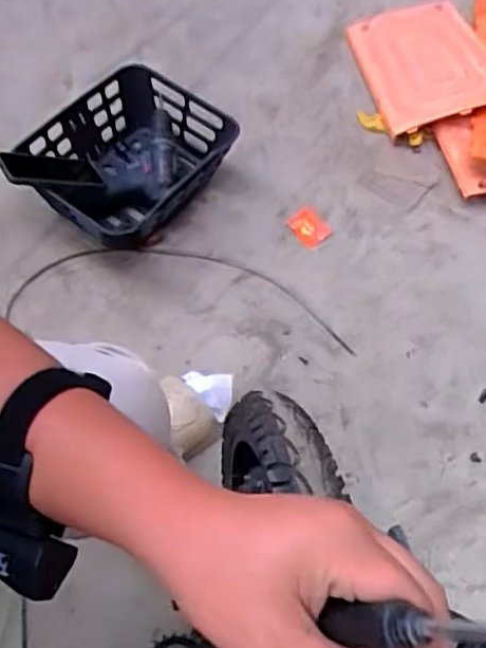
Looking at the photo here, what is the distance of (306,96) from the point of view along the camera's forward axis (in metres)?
1.328

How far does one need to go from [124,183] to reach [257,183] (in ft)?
0.798

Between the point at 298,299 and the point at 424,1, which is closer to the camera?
the point at 298,299

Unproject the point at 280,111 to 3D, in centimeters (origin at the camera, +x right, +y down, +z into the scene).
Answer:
(7.5, -42.6, 132.5)

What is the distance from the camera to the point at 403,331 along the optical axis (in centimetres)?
104.5

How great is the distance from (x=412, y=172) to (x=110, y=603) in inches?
34.78

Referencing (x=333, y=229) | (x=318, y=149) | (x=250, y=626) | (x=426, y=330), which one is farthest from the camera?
(x=318, y=149)

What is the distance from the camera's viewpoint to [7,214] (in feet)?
3.650

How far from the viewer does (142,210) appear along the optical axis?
1.118m

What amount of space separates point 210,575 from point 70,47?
126.1cm

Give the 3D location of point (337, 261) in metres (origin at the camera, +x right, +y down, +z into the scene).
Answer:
(0.158, -0.105, 1.112)

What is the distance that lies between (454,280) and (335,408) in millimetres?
308

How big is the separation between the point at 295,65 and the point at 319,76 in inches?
2.26

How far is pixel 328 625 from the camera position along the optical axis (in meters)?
0.275

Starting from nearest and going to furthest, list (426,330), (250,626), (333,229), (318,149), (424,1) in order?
(250,626), (426,330), (333,229), (318,149), (424,1)

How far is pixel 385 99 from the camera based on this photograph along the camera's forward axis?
1.321 metres

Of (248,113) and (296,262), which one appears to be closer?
(296,262)

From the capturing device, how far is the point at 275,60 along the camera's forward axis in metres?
1.377

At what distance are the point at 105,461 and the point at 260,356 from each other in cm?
69.8

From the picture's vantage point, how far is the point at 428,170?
1.225 metres

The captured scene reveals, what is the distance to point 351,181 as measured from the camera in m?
1.204

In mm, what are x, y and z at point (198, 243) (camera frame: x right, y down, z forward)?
(-77, -137, 1131)

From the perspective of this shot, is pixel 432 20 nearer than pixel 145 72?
No
